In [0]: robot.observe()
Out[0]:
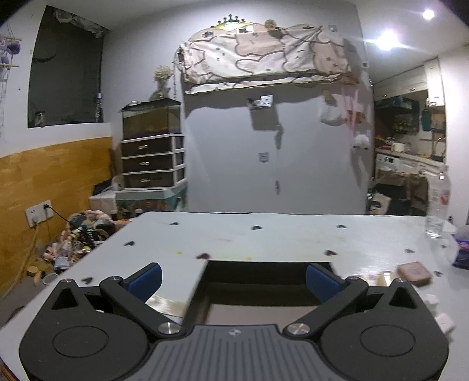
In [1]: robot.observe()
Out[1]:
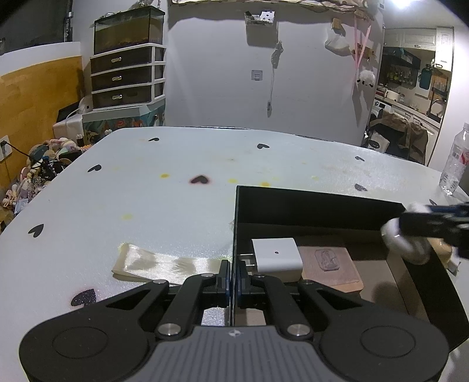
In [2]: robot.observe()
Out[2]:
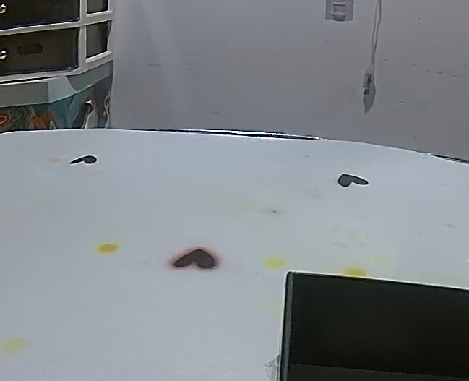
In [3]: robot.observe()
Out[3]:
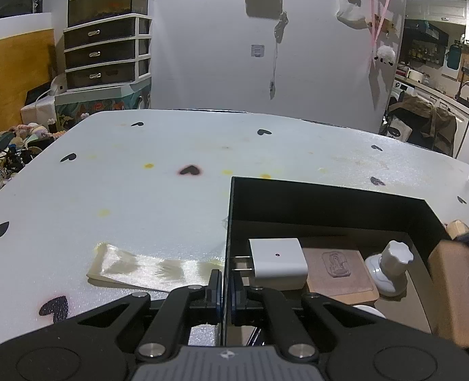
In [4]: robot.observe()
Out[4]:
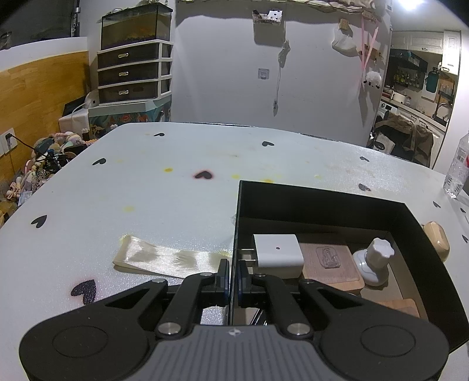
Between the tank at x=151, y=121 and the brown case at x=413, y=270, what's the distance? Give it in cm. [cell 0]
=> 125.5 cm
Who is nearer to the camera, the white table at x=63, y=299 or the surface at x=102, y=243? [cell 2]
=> The white table at x=63, y=299
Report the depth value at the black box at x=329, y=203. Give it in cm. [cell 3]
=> 21.3 cm
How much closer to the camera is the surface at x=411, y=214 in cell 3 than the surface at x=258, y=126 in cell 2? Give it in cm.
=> 97.1 cm
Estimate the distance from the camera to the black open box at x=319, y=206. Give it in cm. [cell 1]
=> 21.0 cm
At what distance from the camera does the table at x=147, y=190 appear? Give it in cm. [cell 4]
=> 29.6 cm
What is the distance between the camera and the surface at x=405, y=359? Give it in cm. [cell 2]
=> 20.6 cm
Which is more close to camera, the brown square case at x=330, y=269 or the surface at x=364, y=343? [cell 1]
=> The surface at x=364, y=343
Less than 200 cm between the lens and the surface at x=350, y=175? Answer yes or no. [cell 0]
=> Yes
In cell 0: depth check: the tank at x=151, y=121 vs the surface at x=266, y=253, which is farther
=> The tank at x=151, y=121
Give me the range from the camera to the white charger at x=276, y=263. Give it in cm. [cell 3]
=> 18.1 cm
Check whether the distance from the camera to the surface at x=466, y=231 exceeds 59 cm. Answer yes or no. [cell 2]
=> No
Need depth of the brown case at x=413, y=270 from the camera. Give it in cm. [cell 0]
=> 32.9 cm
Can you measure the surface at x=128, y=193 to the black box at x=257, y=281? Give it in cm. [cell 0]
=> 98.4 cm
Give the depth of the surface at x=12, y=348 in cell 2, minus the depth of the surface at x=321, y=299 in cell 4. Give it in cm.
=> 18.1 cm
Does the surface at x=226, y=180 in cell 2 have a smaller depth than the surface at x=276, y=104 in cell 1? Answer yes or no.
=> Yes
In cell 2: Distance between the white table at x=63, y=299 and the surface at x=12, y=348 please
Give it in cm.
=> 4.9 cm
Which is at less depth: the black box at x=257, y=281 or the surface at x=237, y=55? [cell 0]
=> The black box at x=257, y=281
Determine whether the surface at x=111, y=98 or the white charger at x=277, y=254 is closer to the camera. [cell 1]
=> The white charger at x=277, y=254
